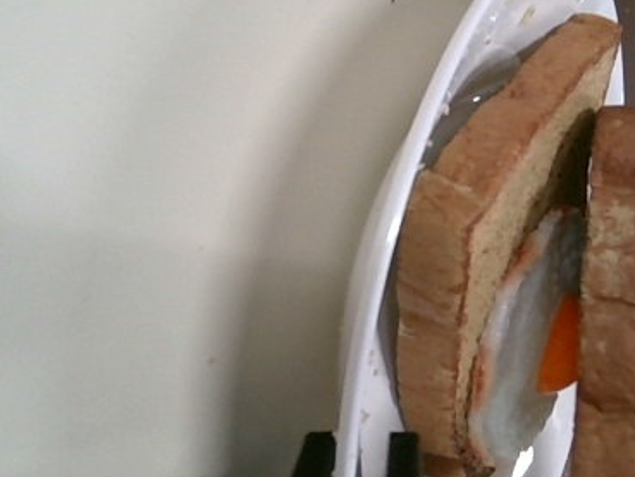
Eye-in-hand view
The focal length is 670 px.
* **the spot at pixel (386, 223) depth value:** 12.4 cm.
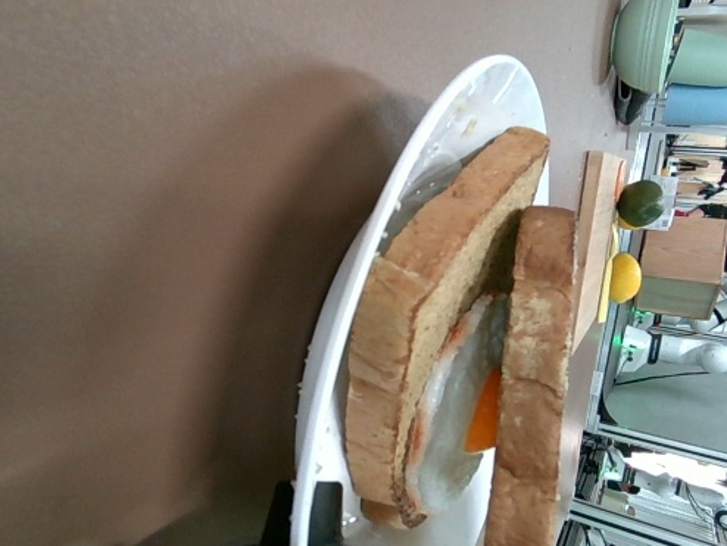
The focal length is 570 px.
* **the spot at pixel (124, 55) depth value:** 10.0 cm.
